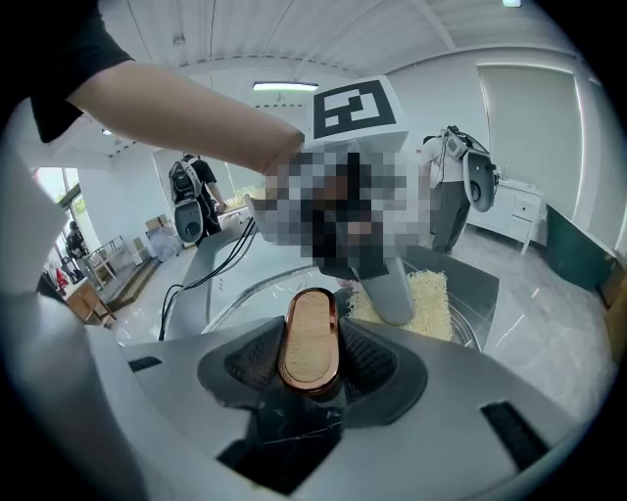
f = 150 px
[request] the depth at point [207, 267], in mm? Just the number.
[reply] 351
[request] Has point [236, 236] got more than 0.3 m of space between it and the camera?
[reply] Yes.
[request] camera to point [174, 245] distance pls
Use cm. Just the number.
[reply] 281.6
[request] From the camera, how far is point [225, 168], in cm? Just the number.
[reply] 328.4
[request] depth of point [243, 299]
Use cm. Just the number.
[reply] 20.9
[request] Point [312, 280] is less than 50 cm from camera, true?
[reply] Yes.
